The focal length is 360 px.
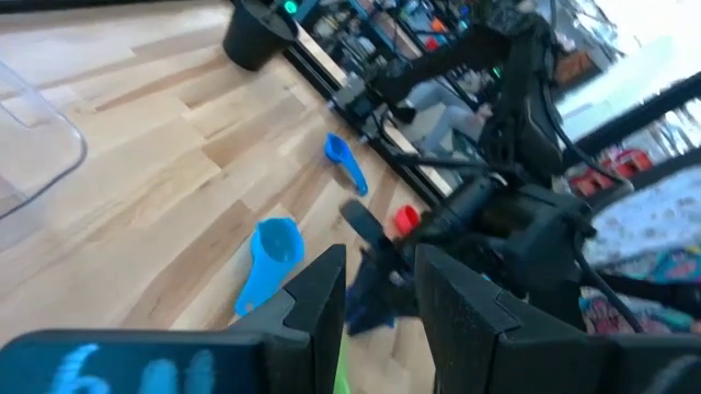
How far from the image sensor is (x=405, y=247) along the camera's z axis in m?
0.34

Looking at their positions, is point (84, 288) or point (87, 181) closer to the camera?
point (84, 288)

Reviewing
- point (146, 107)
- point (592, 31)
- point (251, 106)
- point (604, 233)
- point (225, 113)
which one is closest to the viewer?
point (146, 107)

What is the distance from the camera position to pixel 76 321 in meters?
0.29

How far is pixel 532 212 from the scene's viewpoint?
284 mm

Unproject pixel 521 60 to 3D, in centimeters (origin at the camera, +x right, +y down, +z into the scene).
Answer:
(19.1, -15.7, 39.7)

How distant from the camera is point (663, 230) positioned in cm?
257.3

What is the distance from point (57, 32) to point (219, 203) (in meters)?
0.28

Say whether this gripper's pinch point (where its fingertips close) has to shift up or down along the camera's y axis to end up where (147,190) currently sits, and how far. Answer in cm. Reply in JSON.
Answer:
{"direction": "up", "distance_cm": 2.9}

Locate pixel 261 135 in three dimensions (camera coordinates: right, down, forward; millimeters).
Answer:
(-149, -106, 577)

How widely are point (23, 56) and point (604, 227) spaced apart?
141.34 inches

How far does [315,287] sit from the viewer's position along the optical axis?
0.07 metres

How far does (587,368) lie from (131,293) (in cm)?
37.9

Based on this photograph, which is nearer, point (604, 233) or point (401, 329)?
point (401, 329)

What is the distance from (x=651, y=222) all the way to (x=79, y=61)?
3.47 meters

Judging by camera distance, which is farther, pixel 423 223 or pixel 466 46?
pixel 466 46

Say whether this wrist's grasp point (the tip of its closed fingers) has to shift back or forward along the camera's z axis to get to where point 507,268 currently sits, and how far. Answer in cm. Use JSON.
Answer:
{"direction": "forward", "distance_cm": 17.9}

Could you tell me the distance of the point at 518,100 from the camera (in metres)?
0.36

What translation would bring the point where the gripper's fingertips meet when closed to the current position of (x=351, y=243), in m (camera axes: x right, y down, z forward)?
(-0.013, 0.053, 0.477)

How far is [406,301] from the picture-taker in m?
0.34

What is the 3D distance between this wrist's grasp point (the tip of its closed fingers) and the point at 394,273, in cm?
23.4

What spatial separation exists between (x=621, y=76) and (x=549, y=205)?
18.194 feet

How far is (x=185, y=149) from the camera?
0.46 meters

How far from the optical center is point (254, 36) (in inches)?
22.97

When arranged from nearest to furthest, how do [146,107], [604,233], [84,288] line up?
[84,288]
[146,107]
[604,233]

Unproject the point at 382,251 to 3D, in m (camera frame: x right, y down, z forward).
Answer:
(0.029, 0.048, 0.336)

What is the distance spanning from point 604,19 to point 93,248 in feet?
19.28
